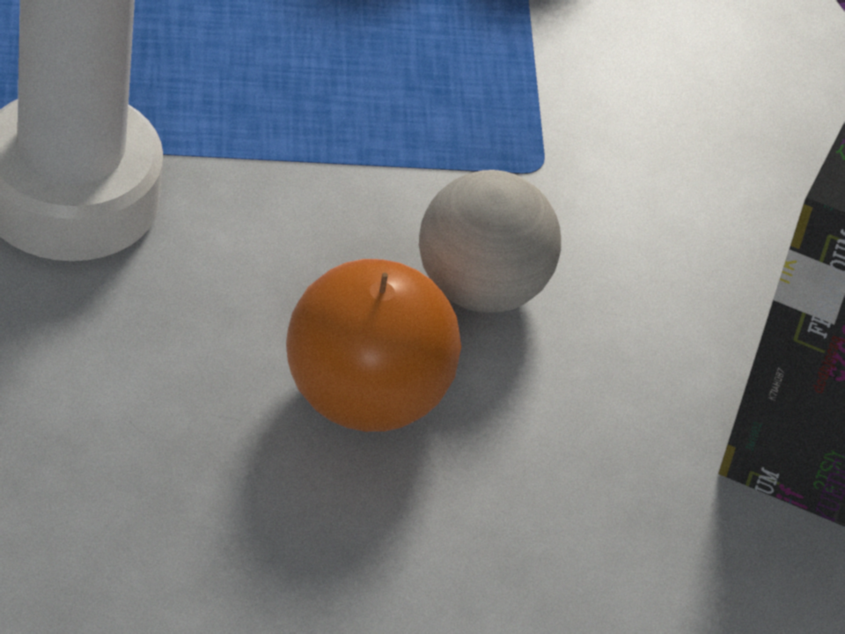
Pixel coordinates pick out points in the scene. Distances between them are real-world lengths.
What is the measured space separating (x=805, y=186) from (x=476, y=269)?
0.671ft

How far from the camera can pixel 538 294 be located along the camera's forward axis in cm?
128.6

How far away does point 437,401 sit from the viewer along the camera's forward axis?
1.20 metres

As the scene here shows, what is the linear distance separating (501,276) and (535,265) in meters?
0.02

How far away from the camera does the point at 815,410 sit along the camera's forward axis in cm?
117.7

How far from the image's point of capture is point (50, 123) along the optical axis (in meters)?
1.22

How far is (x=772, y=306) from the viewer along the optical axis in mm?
1147

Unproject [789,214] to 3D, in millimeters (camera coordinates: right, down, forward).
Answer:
(173, -48, 1340)

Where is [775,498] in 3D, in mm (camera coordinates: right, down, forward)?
(152, 78, 1223)

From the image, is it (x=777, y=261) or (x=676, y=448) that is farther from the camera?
(x=777, y=261)

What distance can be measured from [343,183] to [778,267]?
0.673ft

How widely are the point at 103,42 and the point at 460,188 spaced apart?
0.17m

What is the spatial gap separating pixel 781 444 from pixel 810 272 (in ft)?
0.33

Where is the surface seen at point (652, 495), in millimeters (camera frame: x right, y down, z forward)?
(98, 76, 1216)

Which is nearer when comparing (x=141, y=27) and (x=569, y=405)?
(x=569, y=405)

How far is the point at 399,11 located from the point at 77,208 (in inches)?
9.31

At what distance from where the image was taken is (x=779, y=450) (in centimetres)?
120.2

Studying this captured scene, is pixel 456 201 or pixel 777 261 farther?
pixel 777 261

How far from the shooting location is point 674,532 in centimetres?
120.4

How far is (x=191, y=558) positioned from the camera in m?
1.17

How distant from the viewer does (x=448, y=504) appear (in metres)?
1.20
